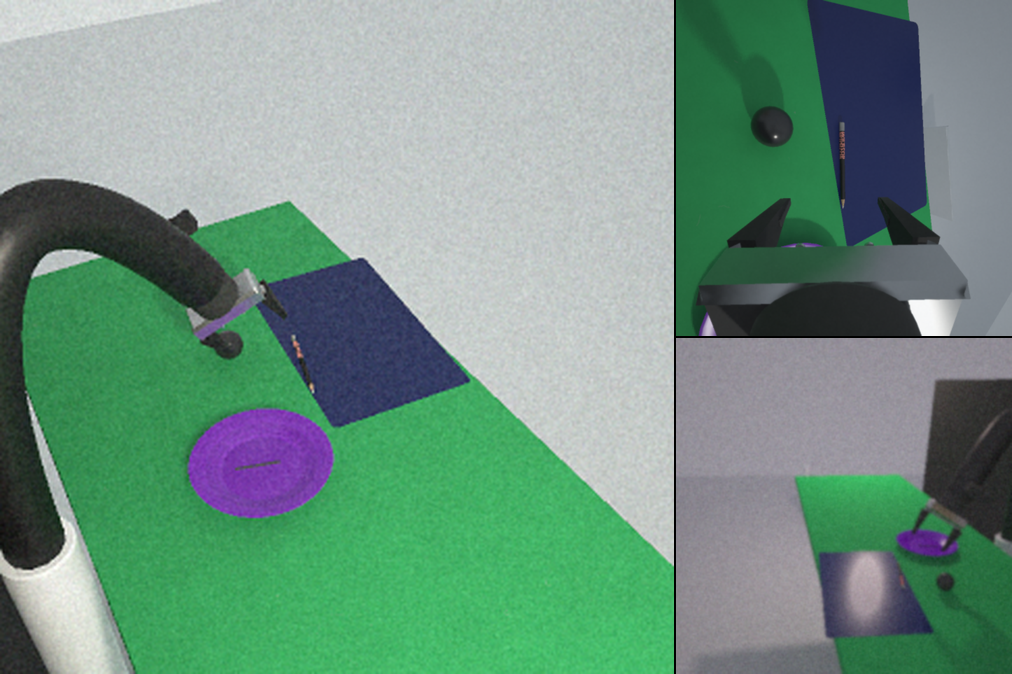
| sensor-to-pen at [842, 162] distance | 25.4 cm. |
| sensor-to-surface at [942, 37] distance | 181.2 cm. |
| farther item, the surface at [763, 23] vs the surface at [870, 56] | The surface at [870, 56]. |
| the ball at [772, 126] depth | 16.5 cm. |
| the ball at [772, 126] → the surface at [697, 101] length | 7.8 cm. |
